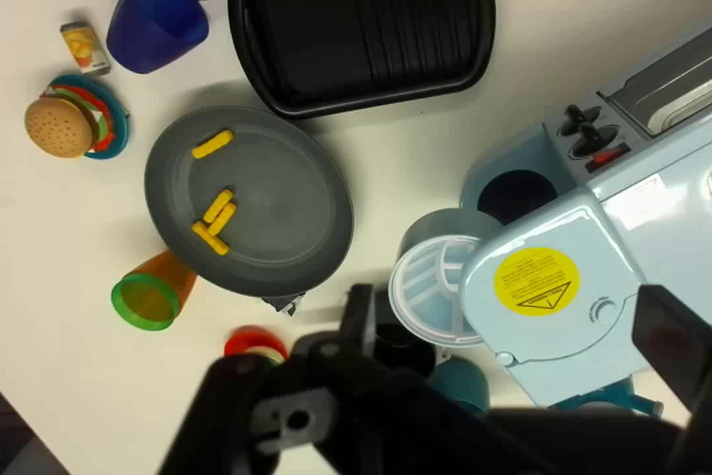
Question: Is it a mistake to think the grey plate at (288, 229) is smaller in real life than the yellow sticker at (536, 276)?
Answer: Yes.

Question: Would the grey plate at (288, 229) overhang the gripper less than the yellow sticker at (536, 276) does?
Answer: No.

